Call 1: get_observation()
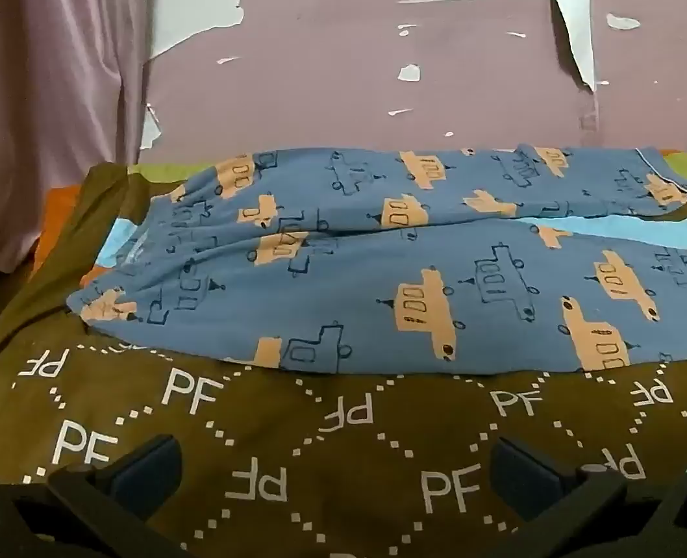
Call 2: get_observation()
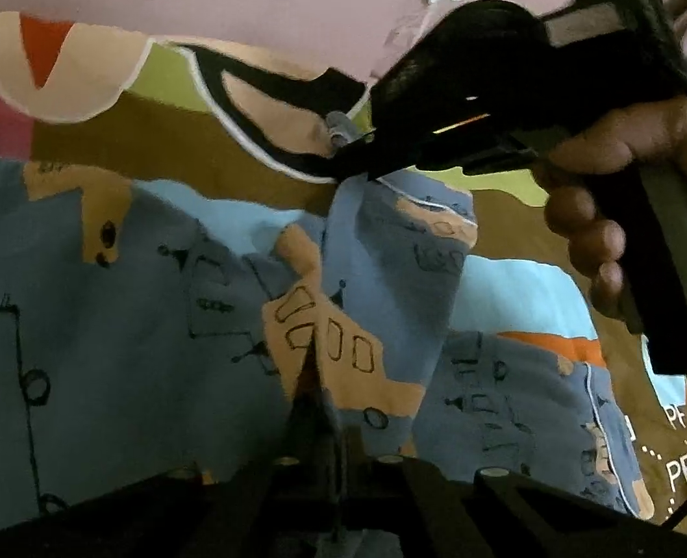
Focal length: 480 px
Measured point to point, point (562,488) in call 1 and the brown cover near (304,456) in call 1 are 7 inches apart.
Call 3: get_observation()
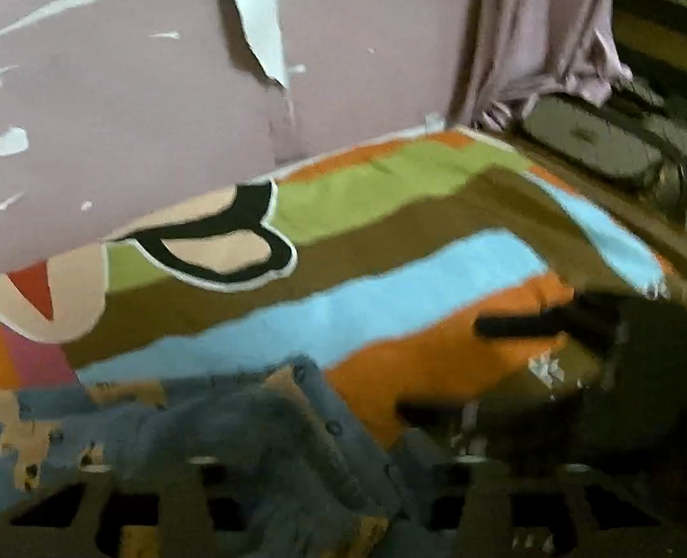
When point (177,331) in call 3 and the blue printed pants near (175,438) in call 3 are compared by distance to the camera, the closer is the blue printed pants near (175,438) in call 3.
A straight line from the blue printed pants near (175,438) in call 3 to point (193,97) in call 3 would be 13 inches long.
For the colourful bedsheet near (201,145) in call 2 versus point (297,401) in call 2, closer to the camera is point (297,401) in call 2.
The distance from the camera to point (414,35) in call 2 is 16 inches.
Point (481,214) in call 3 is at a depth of 19 inches.
